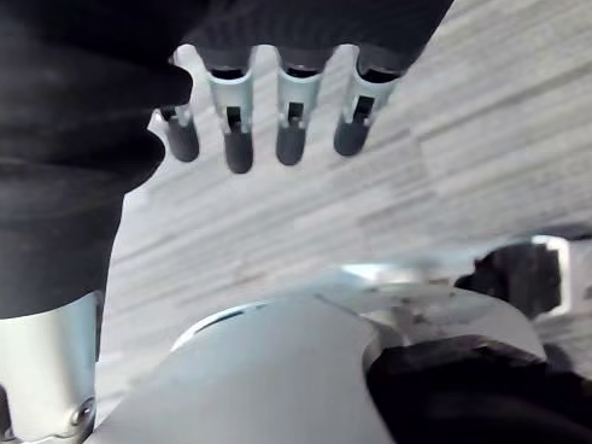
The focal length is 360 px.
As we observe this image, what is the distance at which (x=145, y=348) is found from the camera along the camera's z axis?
0.80 m

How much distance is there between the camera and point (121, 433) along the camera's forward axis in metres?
0.07

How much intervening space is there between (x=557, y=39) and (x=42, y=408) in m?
0.67

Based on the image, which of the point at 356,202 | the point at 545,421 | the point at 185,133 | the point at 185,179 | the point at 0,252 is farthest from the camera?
the point at 185,179

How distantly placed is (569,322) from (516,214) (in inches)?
6.05

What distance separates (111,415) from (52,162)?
0.05 m

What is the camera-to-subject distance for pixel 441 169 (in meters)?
0.56

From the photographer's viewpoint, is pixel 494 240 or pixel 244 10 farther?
pixel 494 240

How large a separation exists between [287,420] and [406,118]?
0.57 meters

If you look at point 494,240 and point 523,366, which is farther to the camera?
point 494,240

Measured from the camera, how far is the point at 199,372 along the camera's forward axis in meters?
0.08

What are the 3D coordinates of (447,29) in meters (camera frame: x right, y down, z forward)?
(0.231, -0.293, 0.565)

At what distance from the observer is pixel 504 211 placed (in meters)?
0.53

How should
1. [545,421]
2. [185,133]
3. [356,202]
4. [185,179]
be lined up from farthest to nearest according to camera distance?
1. [185,179]
2. [356,202]
3. [185,133]
4. [545,421]

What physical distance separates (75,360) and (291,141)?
0.385ft

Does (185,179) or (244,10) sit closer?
(244,10)

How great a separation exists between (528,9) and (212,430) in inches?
26.13

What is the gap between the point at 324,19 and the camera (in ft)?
0.23

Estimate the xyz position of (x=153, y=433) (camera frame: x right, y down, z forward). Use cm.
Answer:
(-2.5, 3.7, 6.2)

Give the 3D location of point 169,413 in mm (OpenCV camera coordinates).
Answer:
(-24, 37, 69)

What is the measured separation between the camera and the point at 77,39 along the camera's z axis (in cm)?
3.8

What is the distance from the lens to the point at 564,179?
1.637ft

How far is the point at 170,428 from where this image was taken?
0.07 m
